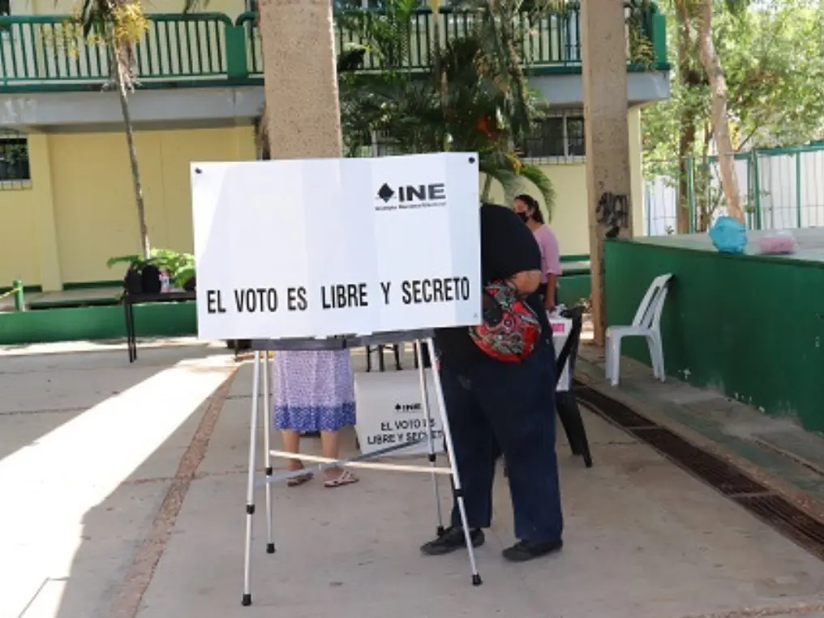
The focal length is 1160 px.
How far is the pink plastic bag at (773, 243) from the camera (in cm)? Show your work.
Endpoints: (756, 243), (795, 242)
Physical size ~ 29.4 cm
Size in pixels = sqrt((795 - 756)**2 + (243 - 242)**2) = 39 px
Distance = focal length * physical size / size in pixels = 1160 * 29.4 / 39 = 874.5 cm
